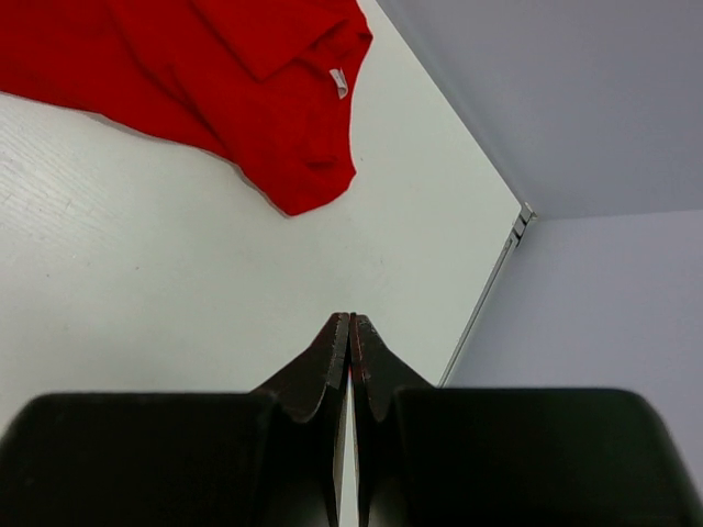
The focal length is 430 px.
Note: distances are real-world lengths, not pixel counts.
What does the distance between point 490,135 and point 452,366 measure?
0.34 metres

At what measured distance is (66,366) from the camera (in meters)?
0.33

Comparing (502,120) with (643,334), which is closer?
(643,334)

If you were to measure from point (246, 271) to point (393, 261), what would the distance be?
7.39 inches

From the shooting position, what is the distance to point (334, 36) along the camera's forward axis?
0.47m

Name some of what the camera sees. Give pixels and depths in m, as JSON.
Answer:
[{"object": "shirt", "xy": [253, 99], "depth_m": 0.412}]

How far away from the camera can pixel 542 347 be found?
1.870 ft

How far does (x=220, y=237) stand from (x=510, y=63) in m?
0.41

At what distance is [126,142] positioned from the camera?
1.175 ft

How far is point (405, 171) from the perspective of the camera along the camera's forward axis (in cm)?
53.8

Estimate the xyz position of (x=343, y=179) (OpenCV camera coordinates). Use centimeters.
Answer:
(-0.5, -9.0, 47.6)

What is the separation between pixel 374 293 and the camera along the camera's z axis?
50.9 cm

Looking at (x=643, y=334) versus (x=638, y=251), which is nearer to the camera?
(x=643, y=334)

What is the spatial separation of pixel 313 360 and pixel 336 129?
0.41 meters

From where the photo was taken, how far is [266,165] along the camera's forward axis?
1.388 feet

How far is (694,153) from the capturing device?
0.51 meters

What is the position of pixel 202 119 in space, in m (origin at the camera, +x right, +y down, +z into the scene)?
(-0.131, -0.129, 0.388)

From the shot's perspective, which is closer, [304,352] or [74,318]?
[304,352]
